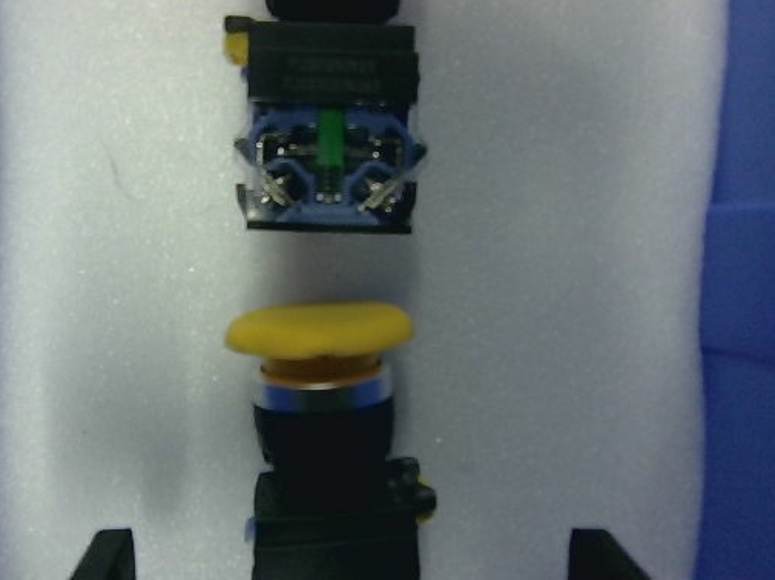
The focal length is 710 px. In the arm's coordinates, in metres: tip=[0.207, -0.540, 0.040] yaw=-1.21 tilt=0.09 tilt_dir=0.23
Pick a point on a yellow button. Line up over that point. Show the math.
Yellow button: pixel (362, 327)
Where the gripper would land: (358, 543)
Offset right in the image ≈ 0.001 m
Offset up in the image ≈ 0.050 m
Image right, in the arm's axes = (cos(yaw), sin(yaw)) = (cos(-1.21), sin(-1.21)) = (0.353, -0.936)
Image up, in the arm's axes = (-sin(yaw), cos(yaw)) = (0.936, 0.353)
Move = offset right · image right + offset up · image up = 0.001 · (0.353, -0.936) + 0.050 · (0.936, 0.353) = (0.047, 0.017) m
New position = tip + move = (0.207, -0.540) + (0.047, 0.017) = (0.254, -0.523) m
Distance to move = √(0.047² + 0.017²) = 0.050 m
Lined up before moving (within 0.02 m)? 0.050 ≥ 0.02, so no
